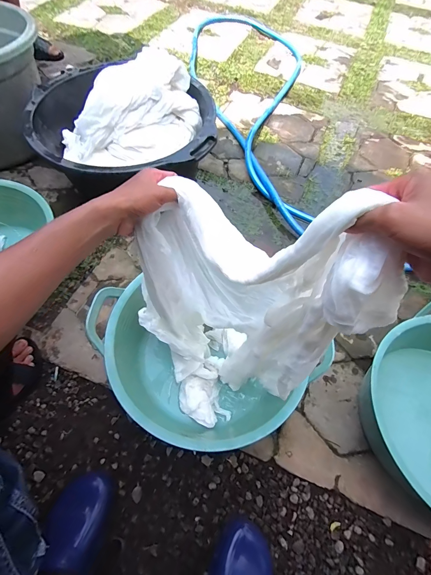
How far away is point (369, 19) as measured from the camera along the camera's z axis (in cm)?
178.4

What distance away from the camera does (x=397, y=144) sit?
3.869 ft

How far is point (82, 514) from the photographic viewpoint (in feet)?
1.72

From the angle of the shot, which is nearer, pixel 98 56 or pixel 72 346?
pixel 72 346

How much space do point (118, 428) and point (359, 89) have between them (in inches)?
68.04

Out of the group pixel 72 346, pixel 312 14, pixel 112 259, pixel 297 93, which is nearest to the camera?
pixel 72 346

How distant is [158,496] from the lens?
573 mm

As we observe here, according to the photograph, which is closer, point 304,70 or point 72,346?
point 72,346

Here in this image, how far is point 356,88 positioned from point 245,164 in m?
0.84

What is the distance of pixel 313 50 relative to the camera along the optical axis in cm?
152.2

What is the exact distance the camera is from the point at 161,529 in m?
0.55

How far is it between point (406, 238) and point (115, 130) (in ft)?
2.59

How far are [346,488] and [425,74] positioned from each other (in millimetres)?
1922

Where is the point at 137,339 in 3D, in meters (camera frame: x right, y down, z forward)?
(-0.179, 0.119, 0.650)

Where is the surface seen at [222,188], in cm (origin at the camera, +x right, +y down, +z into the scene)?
(2.5, -34.9, 100.2)

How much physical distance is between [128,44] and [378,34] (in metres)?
1.45

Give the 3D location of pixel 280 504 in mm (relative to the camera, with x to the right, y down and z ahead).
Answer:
(131, 437, 573)

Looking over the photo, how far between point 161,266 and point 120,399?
0.25 m

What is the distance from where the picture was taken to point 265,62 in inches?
56.63

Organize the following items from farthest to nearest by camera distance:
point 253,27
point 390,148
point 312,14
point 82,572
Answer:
1. point 312,14
2. point 253,27
3. point 390,148
4. point 82,572

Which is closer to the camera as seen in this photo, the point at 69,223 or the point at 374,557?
the point at 69,223

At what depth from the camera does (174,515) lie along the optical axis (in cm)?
56.1

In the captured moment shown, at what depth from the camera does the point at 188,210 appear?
38.3cm
